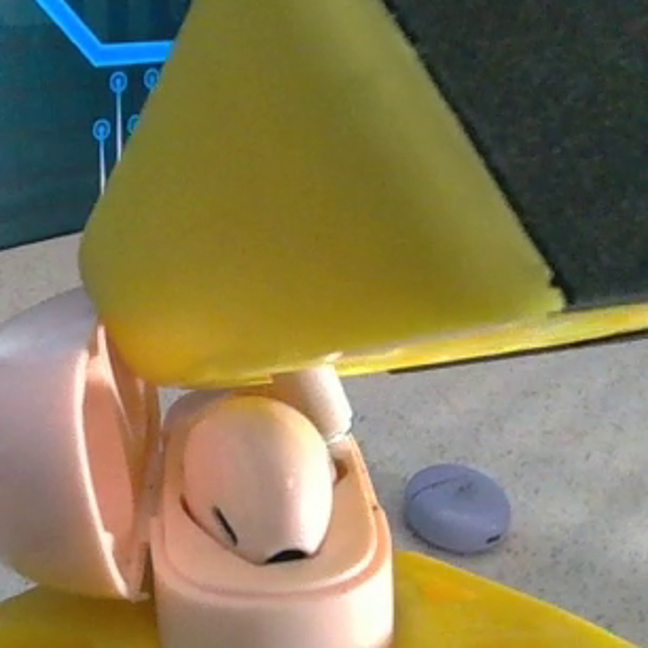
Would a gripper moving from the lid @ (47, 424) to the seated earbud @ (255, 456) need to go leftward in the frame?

no

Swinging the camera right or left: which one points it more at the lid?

left

